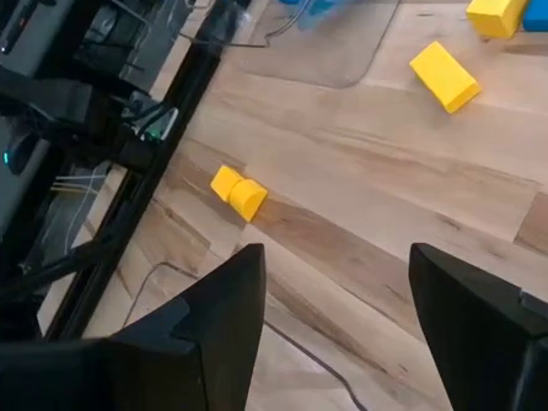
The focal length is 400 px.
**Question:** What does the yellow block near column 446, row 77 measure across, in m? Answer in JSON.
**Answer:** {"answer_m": 0.028}

